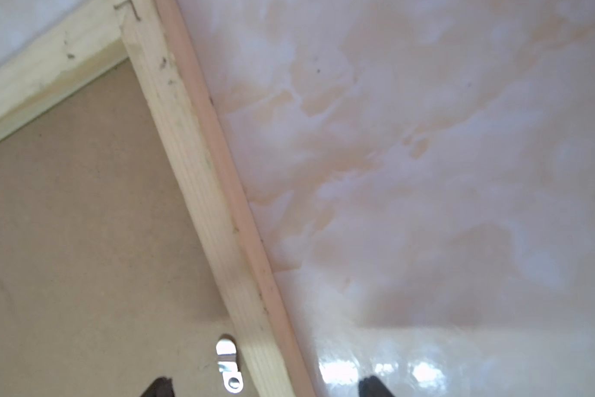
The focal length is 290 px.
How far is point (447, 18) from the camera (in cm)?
8.8
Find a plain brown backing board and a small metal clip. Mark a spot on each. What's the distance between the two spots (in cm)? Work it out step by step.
Plain brown backing board: at (29, 304), depth ~ 15.4 cm
Small metal clip: at (227, 350), depth ~ 13.0 cm
Offset in the image plane ~ 11.0 cm
Depth offset = 15.4 - 13.0 = 2.4 cm
Distance = sqrt(offset in the image plane**2 + depth offset**2) = sqrt(11.0**2 + 2.4**2) = 11.3 cm
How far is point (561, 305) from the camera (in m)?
0.096
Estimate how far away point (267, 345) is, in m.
0.111
